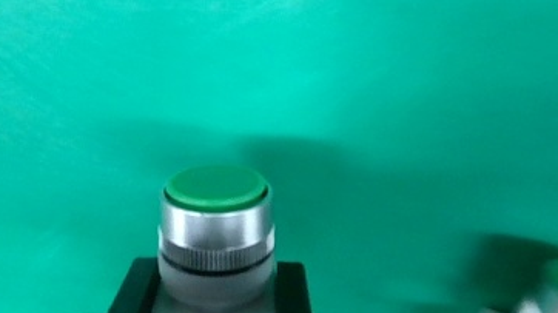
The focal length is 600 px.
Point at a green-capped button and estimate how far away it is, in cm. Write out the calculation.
Pixel: (207, 187)
Edges: (165, 188), (267, 188)
Span in the image = 267 − 165 = 102 px
True span ≈ 2.4 cm
Distance from the camera = focal length × true span ÷ span in the image = 600 × 2.4 ÷ 102 = 14.1 cm
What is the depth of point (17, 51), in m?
0.175
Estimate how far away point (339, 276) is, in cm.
18.4
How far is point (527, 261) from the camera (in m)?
0.170
